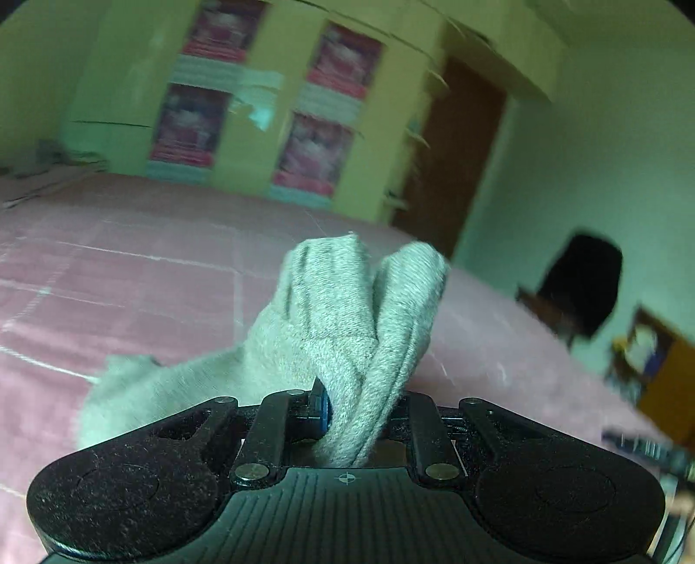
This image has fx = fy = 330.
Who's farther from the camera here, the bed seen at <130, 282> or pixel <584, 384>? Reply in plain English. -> Between the bed seen at <130, 282> and pixel <584, 384>, the more distant from the lens is pixel <584, 384>.
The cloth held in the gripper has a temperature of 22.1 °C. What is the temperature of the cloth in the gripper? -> The cloth's temperature is 22.1 °C.
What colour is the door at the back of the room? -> Dark brown
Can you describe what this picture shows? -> A black gripper holds a bunched-up grey cloth over a pink checked surface that looks like a bed, in a room with posters, a door and a dark chair in the background.
